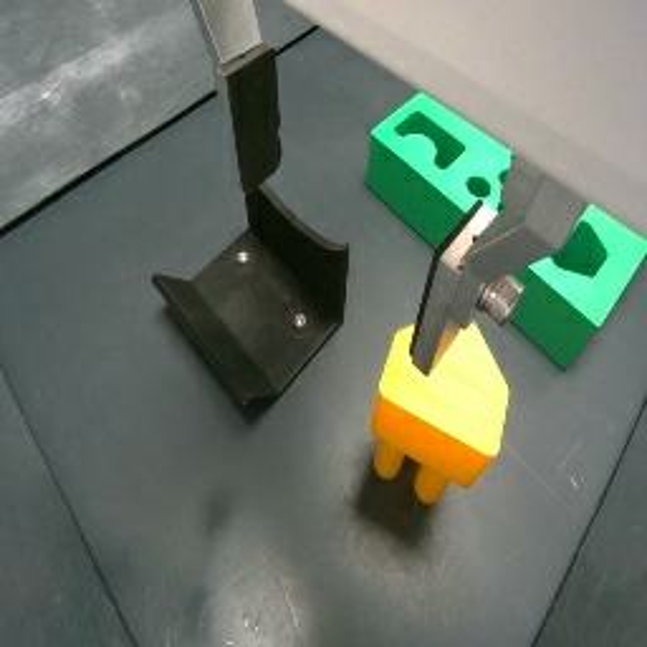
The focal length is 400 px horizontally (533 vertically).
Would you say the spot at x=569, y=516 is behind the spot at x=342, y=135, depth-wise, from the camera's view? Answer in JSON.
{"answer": false}
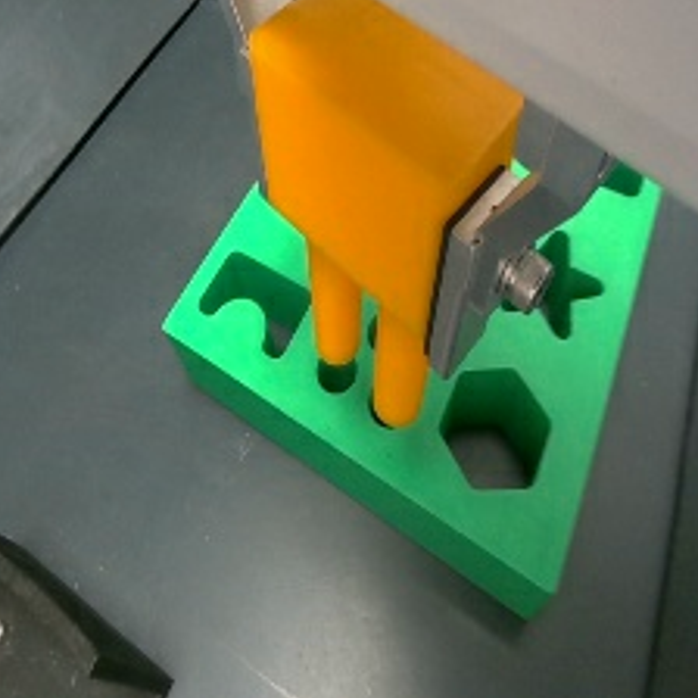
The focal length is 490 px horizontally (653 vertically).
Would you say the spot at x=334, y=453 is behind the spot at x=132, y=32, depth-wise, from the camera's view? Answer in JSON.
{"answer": false}
